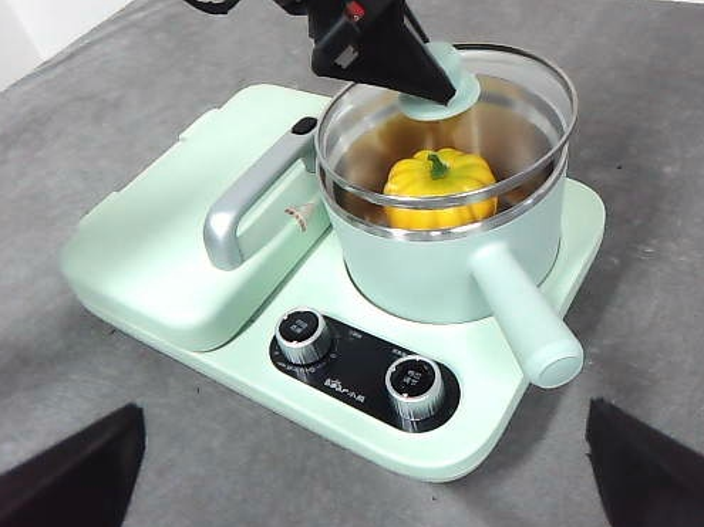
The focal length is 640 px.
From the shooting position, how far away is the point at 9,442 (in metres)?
0.491

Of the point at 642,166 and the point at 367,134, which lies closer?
the point at 367,134

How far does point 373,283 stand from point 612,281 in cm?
19.3

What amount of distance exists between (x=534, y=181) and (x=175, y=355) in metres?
0.273

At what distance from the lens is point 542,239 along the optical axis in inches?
15.54

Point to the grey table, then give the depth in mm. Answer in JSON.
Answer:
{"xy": [694, 145], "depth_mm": 559}

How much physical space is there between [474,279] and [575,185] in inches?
6.07

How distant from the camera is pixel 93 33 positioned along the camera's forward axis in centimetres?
96.5

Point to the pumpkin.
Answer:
(440, 189)

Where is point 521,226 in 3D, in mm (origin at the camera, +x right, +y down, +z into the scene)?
(98, -21, 368)

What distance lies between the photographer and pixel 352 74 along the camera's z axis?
0.367m

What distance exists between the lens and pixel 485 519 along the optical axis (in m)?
0.381

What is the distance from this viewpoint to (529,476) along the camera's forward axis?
39.4 centimetres

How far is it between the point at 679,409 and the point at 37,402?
0.467 m

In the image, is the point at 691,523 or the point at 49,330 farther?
the point at 49,330

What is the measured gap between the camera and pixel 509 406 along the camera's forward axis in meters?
0.372

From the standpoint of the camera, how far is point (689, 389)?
41.1cm

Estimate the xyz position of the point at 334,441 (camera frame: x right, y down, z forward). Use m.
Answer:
(-0.010, 0.110, 0.394)

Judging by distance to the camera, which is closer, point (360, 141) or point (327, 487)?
point (327, 487)
